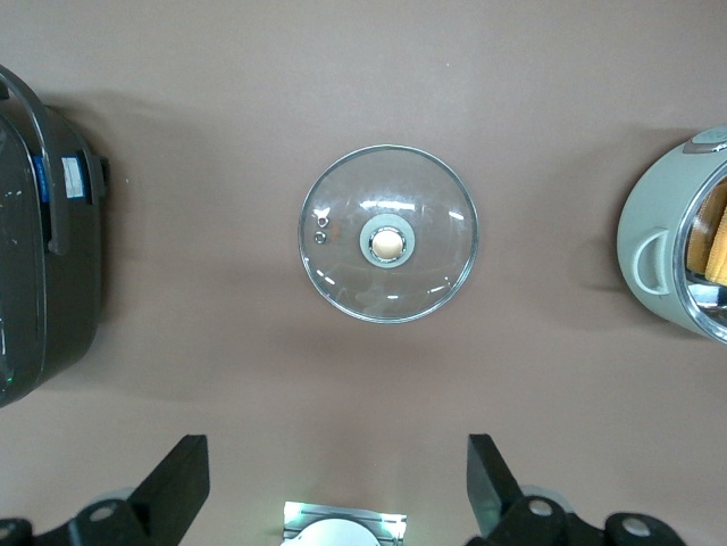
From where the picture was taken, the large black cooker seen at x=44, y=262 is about 46.1 cm away.
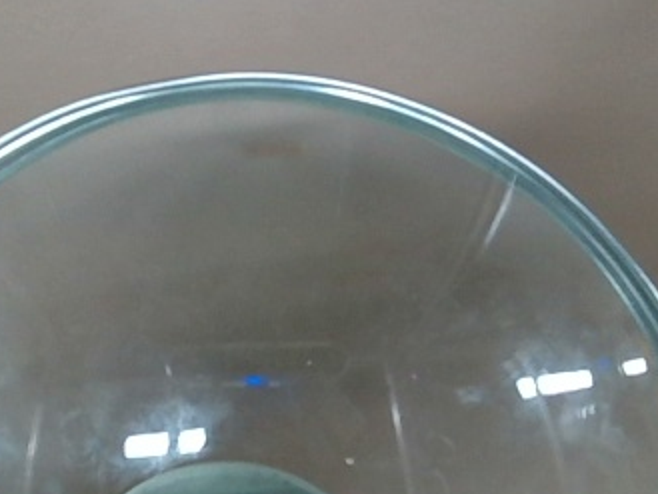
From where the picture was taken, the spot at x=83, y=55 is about 34.7 cm away.
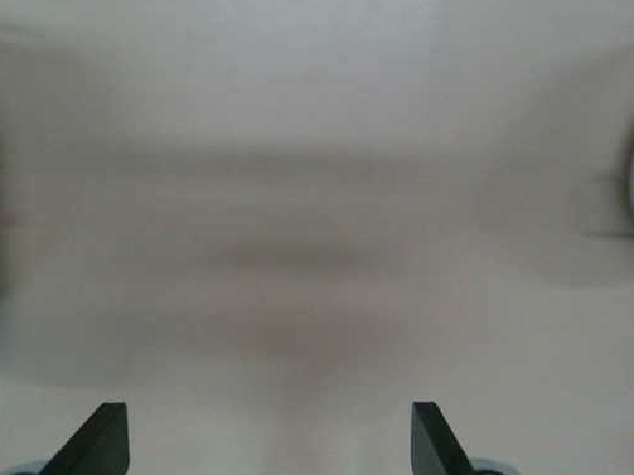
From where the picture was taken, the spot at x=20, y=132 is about 49.0 cm away.
